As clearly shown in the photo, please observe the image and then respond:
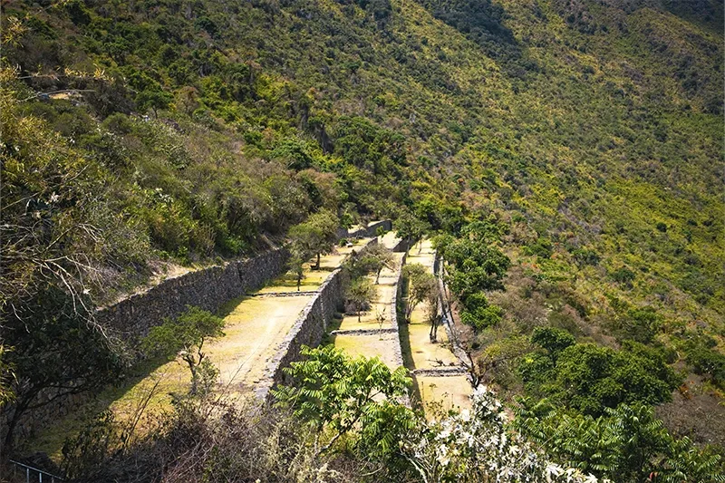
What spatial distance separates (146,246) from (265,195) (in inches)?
750

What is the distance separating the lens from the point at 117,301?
13570 millimetres

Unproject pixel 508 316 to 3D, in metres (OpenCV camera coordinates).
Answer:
(8.36, 4.30, 31.86)

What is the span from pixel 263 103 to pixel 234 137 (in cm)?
1756

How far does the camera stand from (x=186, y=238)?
21.2m

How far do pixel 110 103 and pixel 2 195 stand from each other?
24984mm

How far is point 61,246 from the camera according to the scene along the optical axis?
324 inches

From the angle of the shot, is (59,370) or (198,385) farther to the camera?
(198,385)

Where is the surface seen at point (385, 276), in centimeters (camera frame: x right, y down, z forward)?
(153, 233, 3681)

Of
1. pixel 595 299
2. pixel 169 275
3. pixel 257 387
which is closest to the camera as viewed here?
pixel 257 387

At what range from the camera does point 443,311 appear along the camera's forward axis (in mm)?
30547

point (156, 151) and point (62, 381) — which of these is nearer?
point (62, 381)

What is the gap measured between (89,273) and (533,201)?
3034 inches

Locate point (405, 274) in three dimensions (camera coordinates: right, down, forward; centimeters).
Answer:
(287, 217, 3712)

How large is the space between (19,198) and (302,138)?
53.1 m

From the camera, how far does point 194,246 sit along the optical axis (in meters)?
22.0

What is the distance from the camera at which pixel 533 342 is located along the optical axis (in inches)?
992

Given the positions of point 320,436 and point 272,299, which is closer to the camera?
point 320,436

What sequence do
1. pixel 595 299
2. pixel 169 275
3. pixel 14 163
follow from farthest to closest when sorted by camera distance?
1. pixel 595 299
2. pixel 169 275
3. pixel 14 163

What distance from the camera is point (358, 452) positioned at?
888 cm

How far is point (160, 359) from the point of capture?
573 inches

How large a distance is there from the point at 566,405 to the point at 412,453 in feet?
44.2

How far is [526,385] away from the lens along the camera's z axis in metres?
21.6
